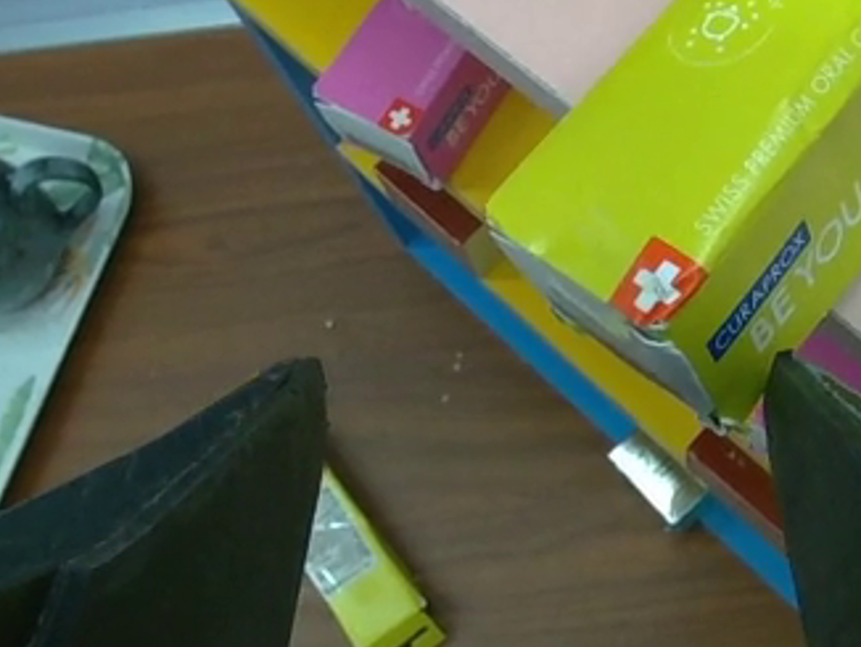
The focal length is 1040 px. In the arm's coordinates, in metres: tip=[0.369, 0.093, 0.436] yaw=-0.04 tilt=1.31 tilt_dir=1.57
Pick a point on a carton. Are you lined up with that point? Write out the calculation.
Carton: at (703, 207)
Spot straight below the gripper: (664, 625)
Error right in the picture ≈ 0.025 m
Error up in the picture ≈ 0.013 m
Picture right, in the arm's axes = (cos(yaw), sin(yaw)) = (cos(-0.04), sin(-0.04)) = (0.999, -0.040)
Picture up, in the arm's axes = (-sin(yaw), cos(yaw)) = (0.040, 0.999)
Move = error right × picture right + error up × picture up = 0.025 × (0.999, -0.040) + 0.013 × (0.040, 0.999) = (0.025, 0.012) m
New position = tip + move = (0.369, 0.093) + (0.025, 0.012) = (0.394, 0.105) m
Distance to move = √(0.025² + 0.012²) = 0.028 m
Lined up (within 0.02 m)? 0.028 ≥ 0.02, so no
